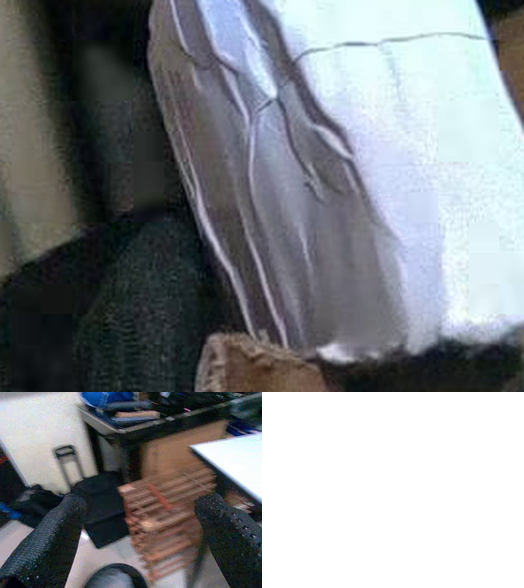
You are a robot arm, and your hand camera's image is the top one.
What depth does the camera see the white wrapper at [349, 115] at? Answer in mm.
64 mm

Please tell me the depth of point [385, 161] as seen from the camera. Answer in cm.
6.2 cm

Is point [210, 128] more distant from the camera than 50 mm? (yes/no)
yes

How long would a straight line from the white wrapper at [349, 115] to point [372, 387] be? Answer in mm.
22 mm

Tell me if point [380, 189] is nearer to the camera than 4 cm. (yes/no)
no

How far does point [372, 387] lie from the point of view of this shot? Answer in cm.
6.2 cm

